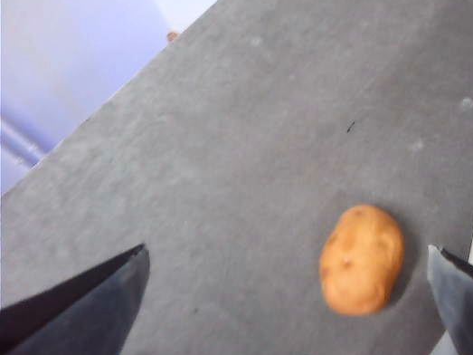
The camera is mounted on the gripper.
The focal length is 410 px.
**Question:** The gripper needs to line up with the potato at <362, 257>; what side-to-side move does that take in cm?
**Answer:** Right 5.0 cm.

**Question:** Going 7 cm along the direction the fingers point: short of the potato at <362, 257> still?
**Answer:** Yes.

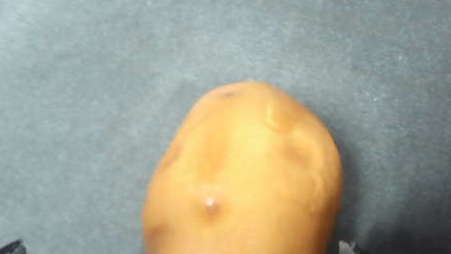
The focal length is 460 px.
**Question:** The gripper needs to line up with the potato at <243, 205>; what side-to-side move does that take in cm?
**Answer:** Right 1.4 cm.

